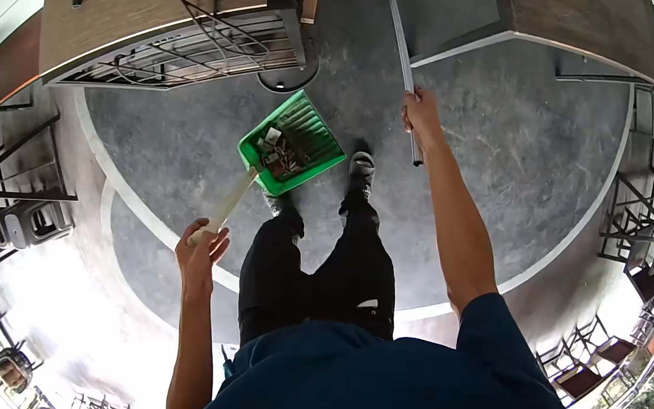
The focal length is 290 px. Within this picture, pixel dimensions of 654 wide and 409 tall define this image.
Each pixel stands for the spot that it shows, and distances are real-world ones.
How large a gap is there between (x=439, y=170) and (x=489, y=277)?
174mm

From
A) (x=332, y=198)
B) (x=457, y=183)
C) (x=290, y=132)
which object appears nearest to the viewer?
(x=457, y=183)

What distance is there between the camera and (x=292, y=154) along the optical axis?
43.04 inches

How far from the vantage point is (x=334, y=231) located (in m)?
1.47

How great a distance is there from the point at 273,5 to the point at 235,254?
1.26 meters

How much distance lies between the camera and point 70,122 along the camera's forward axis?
1.52 metres

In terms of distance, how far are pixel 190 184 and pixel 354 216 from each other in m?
0.78

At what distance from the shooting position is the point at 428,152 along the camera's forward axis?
0.44 meters

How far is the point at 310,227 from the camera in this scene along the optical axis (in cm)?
135.9

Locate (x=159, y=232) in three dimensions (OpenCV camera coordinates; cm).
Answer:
(-86.5, 15.5, 134.0)

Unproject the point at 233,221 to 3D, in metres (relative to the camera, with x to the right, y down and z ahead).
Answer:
(-0.455, 0.085, 1.380)

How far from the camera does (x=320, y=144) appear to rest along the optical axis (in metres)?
1.07

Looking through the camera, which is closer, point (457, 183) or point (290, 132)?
point (457, 183)

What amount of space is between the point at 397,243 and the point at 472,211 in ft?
3.57

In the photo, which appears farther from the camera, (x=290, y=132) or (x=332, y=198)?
(x=332, y=198)

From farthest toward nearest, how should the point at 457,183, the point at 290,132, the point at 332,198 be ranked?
the point at 332,198, the point at 290,132, the point at 457,183

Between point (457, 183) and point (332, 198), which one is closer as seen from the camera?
point (457, 183)

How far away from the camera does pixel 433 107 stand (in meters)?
0.47

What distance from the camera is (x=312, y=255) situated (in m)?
1.41

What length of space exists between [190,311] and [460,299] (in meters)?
0.38

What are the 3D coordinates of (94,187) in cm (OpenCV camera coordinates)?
(-157.9, -9.1, 152.5)

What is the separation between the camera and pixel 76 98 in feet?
3.69

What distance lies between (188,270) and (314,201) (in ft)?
3.10
